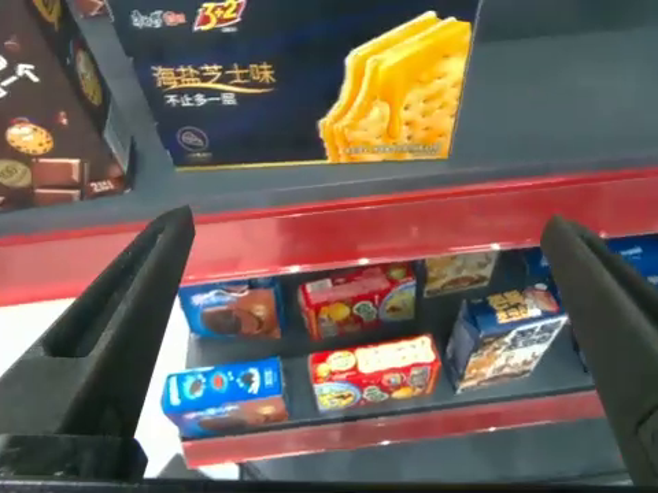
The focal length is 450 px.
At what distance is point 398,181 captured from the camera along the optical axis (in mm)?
243

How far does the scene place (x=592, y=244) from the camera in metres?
0.109

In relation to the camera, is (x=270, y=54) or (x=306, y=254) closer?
(x=270, y=54)

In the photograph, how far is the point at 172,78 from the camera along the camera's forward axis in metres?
0.214

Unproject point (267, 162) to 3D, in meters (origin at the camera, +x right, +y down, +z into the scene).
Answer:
(-0.034, -0.048, 0.254)

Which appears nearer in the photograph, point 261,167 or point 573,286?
point 573,286

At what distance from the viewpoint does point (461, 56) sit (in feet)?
0.676

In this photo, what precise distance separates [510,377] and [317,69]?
48.0cm

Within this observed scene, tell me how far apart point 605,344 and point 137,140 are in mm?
264

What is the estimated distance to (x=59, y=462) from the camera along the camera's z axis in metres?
0.063

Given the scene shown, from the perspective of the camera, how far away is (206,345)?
0.610 meters

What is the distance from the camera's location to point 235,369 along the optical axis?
0.500 meters

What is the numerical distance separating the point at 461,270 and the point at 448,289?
40 millimetres

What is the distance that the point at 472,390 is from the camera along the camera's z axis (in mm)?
555

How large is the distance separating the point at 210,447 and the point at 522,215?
46.0 centimetres

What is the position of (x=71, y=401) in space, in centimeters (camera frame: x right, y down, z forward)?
(-4.1, 2.5, 7.0)

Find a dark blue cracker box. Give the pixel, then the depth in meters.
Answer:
(320, 82), 0.216 meters

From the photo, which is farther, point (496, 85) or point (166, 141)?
point (496, 85)
